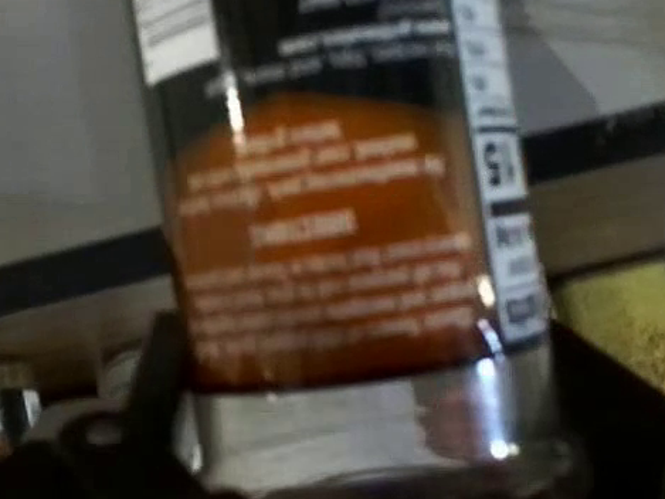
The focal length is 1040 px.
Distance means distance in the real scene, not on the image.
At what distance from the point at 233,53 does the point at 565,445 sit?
0.06 m

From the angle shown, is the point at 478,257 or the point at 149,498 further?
the point at 478,257

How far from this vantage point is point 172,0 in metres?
0.13

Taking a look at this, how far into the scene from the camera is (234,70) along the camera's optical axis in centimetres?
12.7

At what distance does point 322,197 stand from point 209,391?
0.03 m

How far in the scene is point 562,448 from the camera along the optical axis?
0.13 m

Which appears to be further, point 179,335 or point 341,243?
point 179,335

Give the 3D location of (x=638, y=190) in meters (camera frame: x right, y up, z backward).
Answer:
(0.078, 0.015, -0.285)

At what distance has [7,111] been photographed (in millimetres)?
620

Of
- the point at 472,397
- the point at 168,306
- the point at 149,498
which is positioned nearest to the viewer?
the point at 149,498

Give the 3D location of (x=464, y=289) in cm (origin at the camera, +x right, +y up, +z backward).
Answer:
(1.5, -0.5, -12.8)

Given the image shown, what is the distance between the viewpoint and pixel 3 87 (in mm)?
621

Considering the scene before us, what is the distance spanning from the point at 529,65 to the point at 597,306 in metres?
0.26

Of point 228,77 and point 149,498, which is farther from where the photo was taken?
point 228,77

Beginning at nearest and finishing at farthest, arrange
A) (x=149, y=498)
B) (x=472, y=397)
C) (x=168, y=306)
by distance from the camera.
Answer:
(x=149, y=498) → (x=472, y=397) → (x=168, y=306)

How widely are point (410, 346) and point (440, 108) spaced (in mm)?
29

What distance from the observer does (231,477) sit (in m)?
0.13

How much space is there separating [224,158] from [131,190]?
0.51 metres

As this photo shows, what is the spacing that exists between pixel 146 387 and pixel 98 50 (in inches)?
21.14

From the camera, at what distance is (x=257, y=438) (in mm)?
128

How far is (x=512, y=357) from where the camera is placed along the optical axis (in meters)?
0.13

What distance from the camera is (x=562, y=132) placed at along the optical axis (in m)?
0.24

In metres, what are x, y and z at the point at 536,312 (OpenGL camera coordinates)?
(0.025, -0.008, -0.137)
